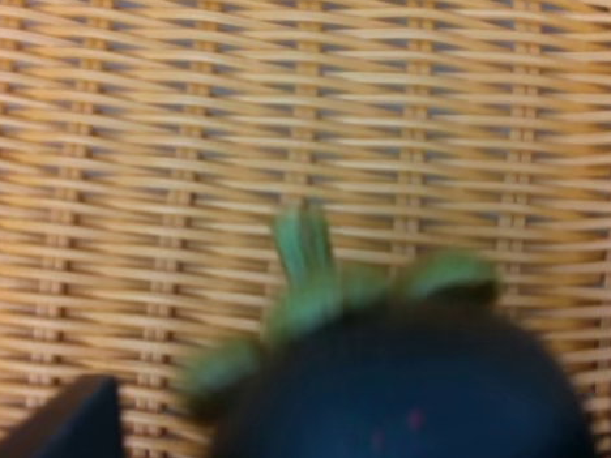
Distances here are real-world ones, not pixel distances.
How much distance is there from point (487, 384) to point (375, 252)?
0.076m

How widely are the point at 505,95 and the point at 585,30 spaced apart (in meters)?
0.024

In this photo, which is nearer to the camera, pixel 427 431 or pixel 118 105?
pixel 427 431

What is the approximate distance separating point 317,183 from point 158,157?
37 mm

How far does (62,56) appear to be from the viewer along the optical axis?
18.5 centimetres

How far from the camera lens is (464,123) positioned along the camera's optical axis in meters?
0.179

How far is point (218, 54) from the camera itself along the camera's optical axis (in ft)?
0.602

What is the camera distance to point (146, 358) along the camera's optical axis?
178 millimetres

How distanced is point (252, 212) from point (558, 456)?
0.336 ft

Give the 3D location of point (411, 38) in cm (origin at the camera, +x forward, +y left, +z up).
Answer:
(18.1, -2.5, 4.4)

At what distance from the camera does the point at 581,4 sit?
17.9 centimetres

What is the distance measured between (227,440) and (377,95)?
0.097 meters

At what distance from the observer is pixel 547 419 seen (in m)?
0.097

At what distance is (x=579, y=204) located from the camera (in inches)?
6.91

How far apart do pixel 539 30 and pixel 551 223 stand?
45 millimetres

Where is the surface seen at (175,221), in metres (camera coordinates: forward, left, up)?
(0.181, 0.029, 0.002)

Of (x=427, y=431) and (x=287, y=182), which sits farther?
(x=287, y=182)

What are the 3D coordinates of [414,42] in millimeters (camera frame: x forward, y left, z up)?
(182, -25, 44)

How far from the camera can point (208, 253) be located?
180 mm

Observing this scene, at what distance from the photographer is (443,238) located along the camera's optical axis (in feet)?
0.580

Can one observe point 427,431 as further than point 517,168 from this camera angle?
No
